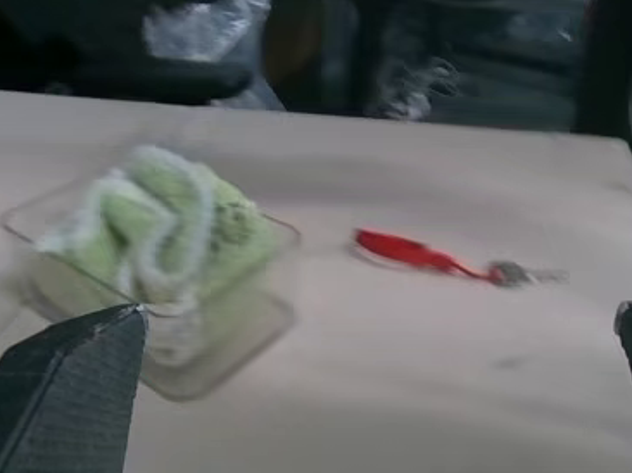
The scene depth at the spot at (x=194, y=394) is 341 millimeters.
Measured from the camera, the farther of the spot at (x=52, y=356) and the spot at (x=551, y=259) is the spot at (x=551, y=259).
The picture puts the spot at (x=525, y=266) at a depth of 440 millimeters.
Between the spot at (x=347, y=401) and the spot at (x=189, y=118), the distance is 412 millimeters.
